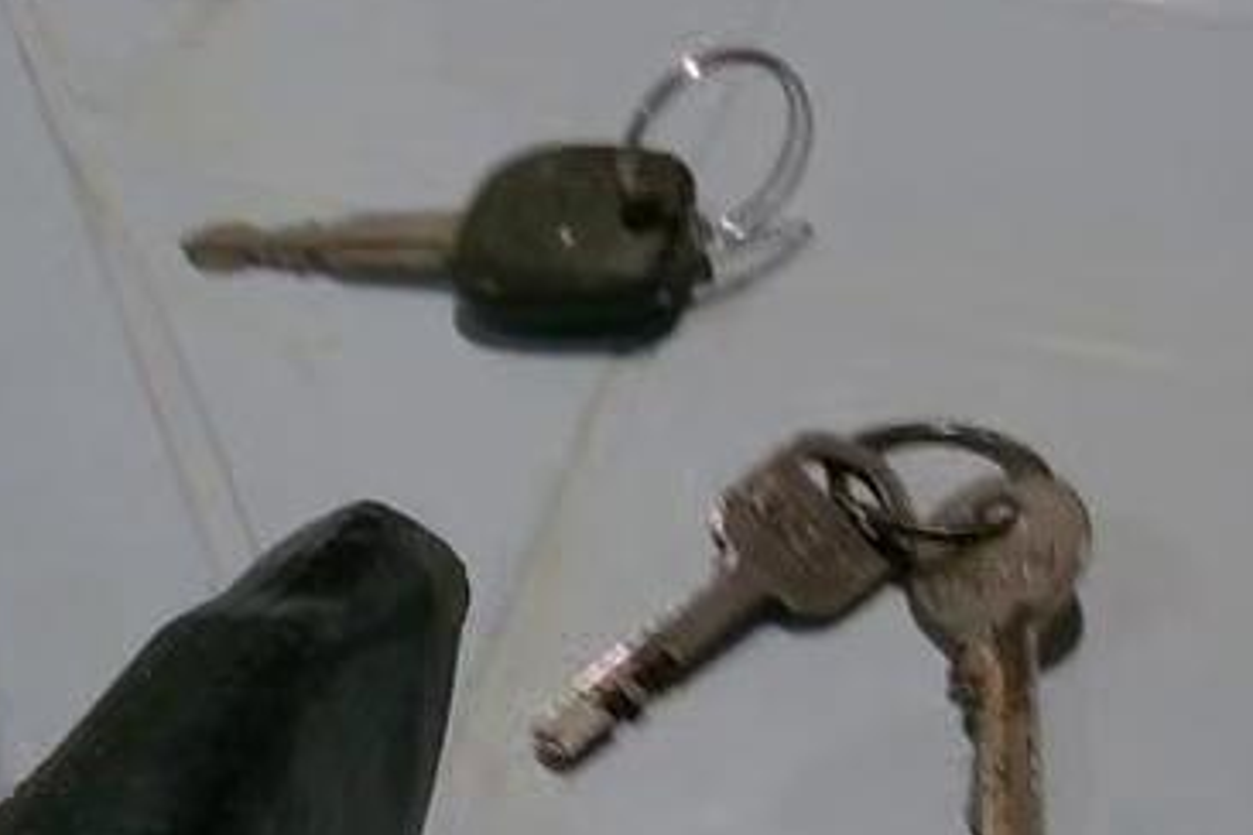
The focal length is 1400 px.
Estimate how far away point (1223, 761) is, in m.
0.142
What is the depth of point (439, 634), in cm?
9.9
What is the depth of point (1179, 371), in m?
0.189
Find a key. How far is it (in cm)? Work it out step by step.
Pixel: (799, 566)
Opposite edges: (535, 741), (891, 474)
Apparent span = sqrt((891 - 535)^2 + (741 - 474)^2) = 445 px
True span ≈ 5.2 cm
Depth = focal length * true span / apparent span = 1400 * 5.2 / 445 = 16.4 cm
